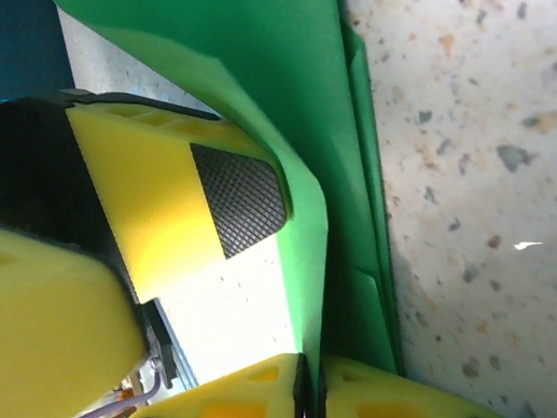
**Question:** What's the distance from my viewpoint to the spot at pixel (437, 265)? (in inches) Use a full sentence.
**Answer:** The range from the camera to the spot at pixel (437, 265) is 2.6 in.

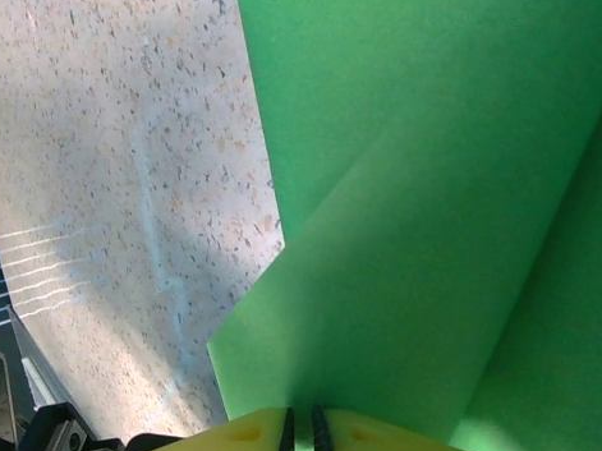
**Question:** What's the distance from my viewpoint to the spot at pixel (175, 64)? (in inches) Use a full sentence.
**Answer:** The range from the camera to the spot at pixel (175, 64) is 5.8 in.

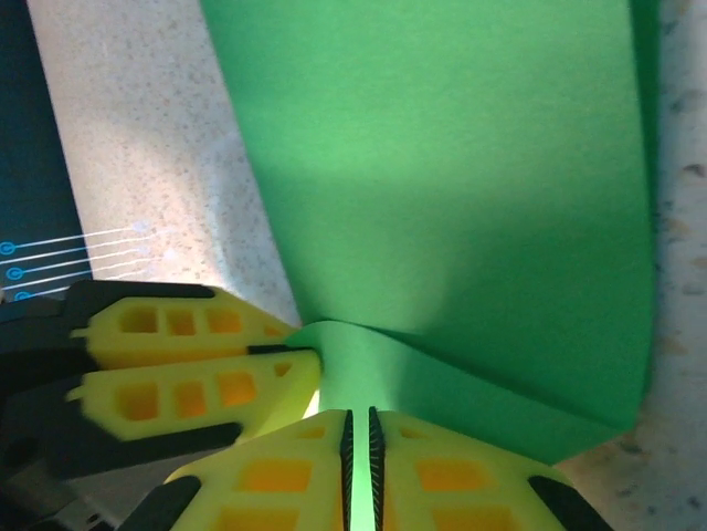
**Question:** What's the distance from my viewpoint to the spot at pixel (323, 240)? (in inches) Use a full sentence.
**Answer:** The range from the camera to the spot at pixel (323, 240) is 4.7 in.

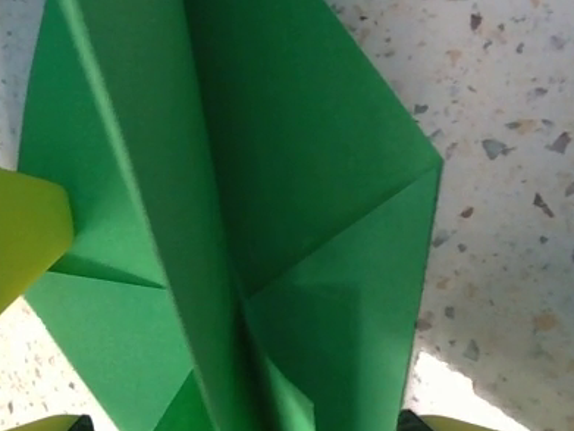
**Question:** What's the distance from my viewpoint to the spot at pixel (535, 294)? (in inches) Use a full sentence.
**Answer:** The range from the camera to the spot at pixel (535, 294) is 3.9 in.

